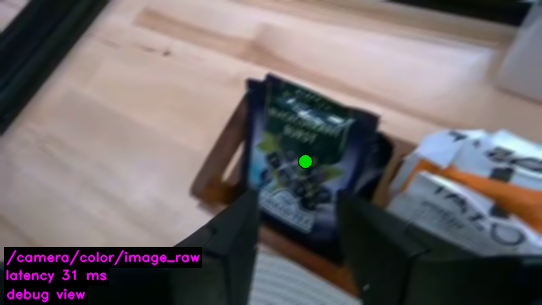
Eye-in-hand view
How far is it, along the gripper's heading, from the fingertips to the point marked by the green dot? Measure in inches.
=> Around 0.9 inches forward.
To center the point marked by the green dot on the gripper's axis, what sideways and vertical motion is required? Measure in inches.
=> 0.1 inches right and 0.3 inches up should do it.
